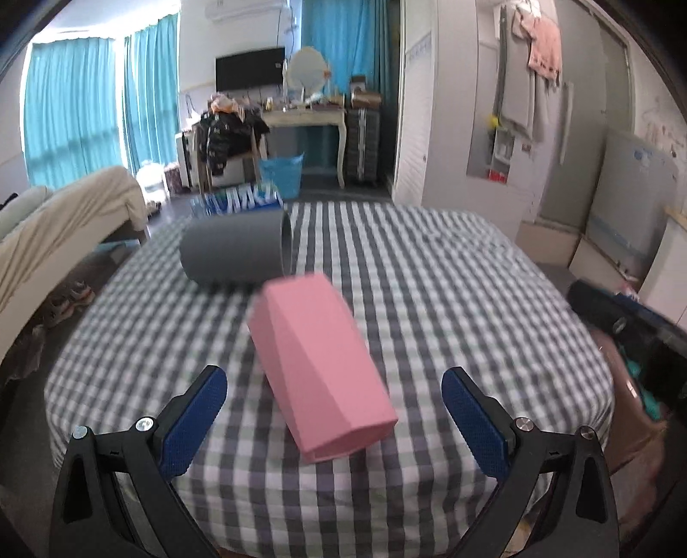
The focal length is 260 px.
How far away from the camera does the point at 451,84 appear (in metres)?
0.79

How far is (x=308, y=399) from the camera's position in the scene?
120 mm

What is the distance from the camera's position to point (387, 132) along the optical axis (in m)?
2.08

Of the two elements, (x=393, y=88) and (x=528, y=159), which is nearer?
(x=528, y=159)

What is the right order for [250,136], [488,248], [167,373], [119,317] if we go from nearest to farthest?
[167,373], [119,317], [488,248], [250,136]

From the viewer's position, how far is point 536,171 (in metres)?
0.99

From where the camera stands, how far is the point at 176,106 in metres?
2.10

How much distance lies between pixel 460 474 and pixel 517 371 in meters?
0.10

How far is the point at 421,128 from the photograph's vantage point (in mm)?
1089

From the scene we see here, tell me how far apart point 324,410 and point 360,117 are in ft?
7.58

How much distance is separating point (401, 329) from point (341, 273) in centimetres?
9.4

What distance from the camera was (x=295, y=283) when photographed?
16.3 cm

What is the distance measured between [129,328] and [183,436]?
21.2cm

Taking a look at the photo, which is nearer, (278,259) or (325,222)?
(278,259)

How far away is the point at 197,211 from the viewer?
27.7cm

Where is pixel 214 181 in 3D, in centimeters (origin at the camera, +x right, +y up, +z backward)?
(-118.9, 113.4, -228.4)

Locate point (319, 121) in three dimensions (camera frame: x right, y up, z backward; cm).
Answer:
(-11.9, 145.5, -187.6)

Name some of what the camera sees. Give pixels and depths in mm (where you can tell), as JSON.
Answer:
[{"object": "grey cup", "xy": [236, 253], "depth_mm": 220}, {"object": "checked tablecloth", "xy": [451, 292], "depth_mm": 258}, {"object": "pink faceted cup", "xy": [322, 365], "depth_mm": 126}, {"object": "bed", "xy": [65, 232]}]
